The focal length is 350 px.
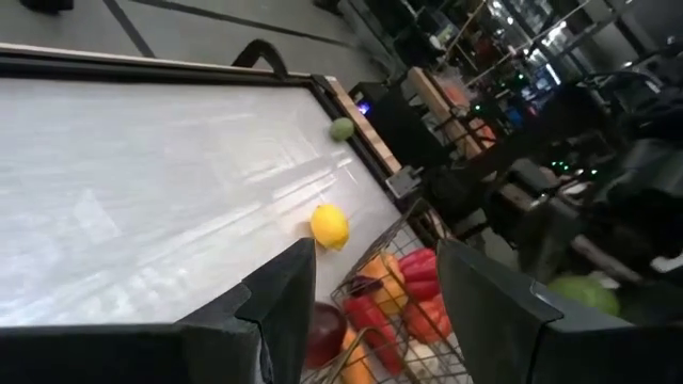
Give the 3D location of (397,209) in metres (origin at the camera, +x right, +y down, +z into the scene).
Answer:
(0.118, 0.031, 0.772)

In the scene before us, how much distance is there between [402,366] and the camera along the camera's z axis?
46.8 centimetres

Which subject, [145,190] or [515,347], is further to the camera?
[145,190]

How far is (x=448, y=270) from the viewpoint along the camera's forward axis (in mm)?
96

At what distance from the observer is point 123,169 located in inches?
14.22

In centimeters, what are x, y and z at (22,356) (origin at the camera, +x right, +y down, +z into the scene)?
(-3.4, 1.7, 3.6)

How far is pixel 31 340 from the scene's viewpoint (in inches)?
1.39

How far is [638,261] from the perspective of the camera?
0.803 feet

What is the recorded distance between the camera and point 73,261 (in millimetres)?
284

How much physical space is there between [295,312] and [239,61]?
0.713 meters

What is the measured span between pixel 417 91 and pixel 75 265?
2.001 meters

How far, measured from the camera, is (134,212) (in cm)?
34.4

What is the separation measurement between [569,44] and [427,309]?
4372 millimetres

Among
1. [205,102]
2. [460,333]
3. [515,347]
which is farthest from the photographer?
[205,102]

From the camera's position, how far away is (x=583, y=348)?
0.161ft

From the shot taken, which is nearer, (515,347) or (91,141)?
(515,347)

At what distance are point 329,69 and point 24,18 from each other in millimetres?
2418

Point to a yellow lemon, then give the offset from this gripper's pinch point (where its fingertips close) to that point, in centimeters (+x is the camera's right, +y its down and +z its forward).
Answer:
(330, 226), offset (-3.1, 2.5, 38.6)
